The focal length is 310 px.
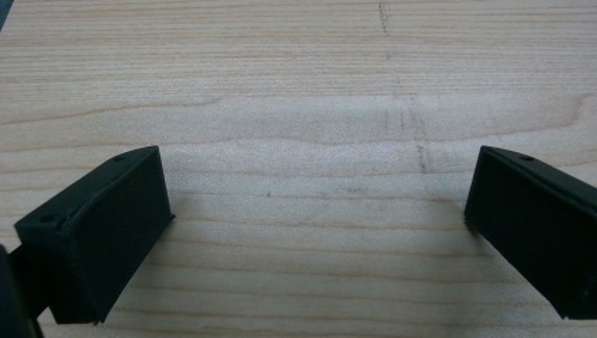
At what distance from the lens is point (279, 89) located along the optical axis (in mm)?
111

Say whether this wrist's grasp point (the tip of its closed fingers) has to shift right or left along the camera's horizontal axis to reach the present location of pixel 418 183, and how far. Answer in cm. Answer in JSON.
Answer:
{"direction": "right", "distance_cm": 2.8}

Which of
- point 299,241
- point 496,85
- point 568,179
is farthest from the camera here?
point 496,85

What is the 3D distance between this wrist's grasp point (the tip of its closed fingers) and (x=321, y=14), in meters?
0.071

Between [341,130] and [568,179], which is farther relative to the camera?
[341,130]

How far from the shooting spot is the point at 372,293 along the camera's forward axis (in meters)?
0.085

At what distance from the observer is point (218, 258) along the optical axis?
88 millimetres

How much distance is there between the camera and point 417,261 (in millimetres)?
89

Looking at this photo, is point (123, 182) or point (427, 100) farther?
point (427, 100)

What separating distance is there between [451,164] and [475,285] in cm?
3.8

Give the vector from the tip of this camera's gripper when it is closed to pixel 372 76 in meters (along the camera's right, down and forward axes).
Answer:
(0.017, -0.041, 0.001)

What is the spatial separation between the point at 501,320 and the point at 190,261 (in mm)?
89

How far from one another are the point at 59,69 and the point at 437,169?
139 mm

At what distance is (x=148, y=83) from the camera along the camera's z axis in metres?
0.110

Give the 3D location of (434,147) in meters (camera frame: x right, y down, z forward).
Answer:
(0.046, -0.007, 0.103)

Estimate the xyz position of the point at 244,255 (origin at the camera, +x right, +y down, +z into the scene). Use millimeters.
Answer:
(-15, 25, 88)

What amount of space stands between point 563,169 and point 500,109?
28mm

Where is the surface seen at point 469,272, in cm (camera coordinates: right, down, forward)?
(5.0, 3.0, 8.8)

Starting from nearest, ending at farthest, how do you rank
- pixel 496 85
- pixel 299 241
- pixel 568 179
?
pixel 568 179 → pixel 299 241 → pixel 496 85

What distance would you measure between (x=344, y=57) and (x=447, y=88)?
0.040m

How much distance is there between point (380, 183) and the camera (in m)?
0.098

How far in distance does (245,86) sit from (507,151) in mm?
84

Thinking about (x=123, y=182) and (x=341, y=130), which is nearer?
(x=123, y=182)

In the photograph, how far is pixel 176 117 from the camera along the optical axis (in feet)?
0.346

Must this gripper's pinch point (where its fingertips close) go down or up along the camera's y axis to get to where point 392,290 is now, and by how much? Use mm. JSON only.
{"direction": "down", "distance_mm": 28}

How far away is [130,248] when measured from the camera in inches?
2.66

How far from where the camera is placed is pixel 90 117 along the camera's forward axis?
0.105 m
